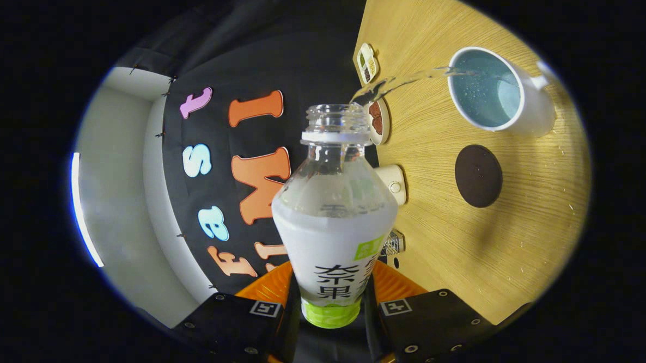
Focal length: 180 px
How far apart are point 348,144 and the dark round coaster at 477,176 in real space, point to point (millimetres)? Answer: approximately 227 mm
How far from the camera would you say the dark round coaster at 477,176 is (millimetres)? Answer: approximately 178 mm
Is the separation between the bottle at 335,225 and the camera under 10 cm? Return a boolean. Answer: true
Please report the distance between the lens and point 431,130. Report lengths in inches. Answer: approximately 11.0 in
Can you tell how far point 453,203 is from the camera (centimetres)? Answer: approximately 24.2 cm
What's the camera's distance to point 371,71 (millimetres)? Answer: approximately 454 mm
